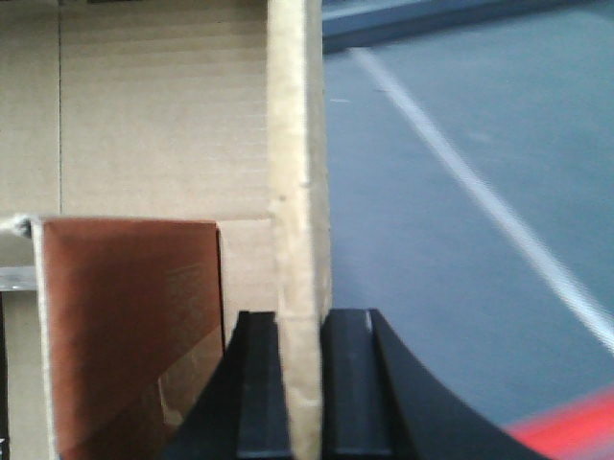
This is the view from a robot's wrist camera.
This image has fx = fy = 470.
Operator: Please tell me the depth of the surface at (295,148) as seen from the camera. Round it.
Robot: Somewhere near 8 cm.
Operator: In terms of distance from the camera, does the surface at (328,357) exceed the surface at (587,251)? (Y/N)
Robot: N
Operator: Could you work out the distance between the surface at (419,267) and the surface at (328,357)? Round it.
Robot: Best guess: 56 cm.
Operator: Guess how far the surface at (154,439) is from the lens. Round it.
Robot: Depth: 17 cm.
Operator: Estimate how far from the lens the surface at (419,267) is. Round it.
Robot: Roughly 62 cm.
